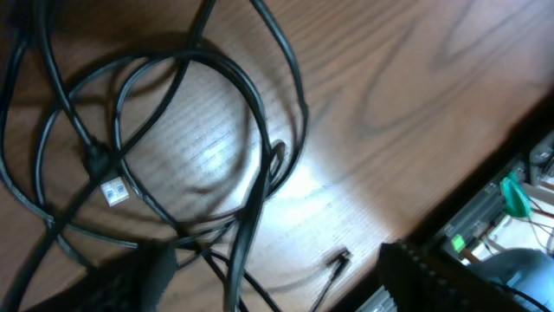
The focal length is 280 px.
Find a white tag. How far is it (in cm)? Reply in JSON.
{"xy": [114, 190], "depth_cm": 16.7}
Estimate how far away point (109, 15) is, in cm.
13.9
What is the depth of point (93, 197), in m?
0.164
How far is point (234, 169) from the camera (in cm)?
19.8
